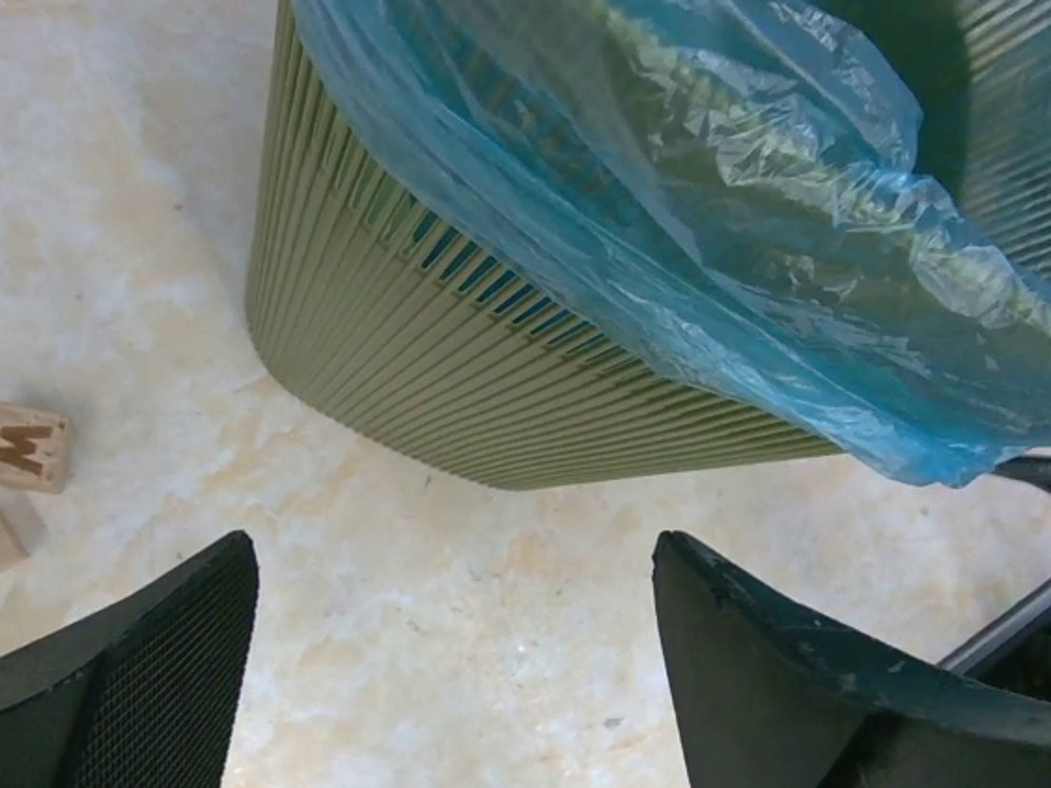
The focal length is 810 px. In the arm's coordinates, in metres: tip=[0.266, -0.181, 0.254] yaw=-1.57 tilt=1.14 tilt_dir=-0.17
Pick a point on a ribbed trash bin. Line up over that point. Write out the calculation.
Ribbed trash bin: at (406, 331)
Spot straight below the gripper: (275, 607)
Offset right in the picture ~ 0.011 m
Offset up in the picture ~ 0.073 m
Picture right, in the arm's axes = (cos(yaw), sin(yaw)) = (cos(-1.57), sin(-1.57)) = (0.001, -1.000)
Picture up, in the arm's axes = (-sin(yaw), cos(yaw)) = (1.000, 0.001)
Move = offset right * picture right + offset up * picture up = 0.011 * (0.001, -1.000) + 0.073 * (1.000, 0.001) = (0.073, -0.011) m
New position = tip + move = (0.266, -0.181) + (0.073, -0.011) = (0.339, -0.192) m
Distance to move = sqrt(0.073**2 + (-0.011)**2) = 0.074 m
Lined up before the move (within 0.02 m)? 0.074 >= 0.02, so no
